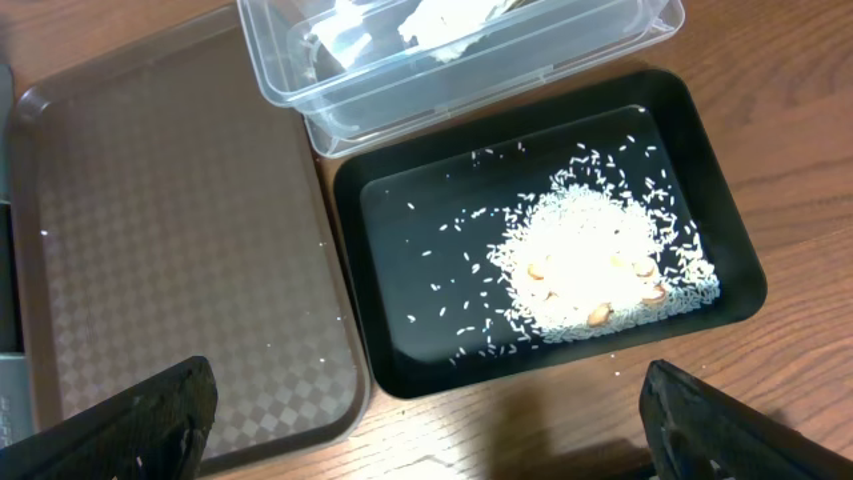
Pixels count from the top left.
width across the black tray at <399, 267>: 20 centimetres
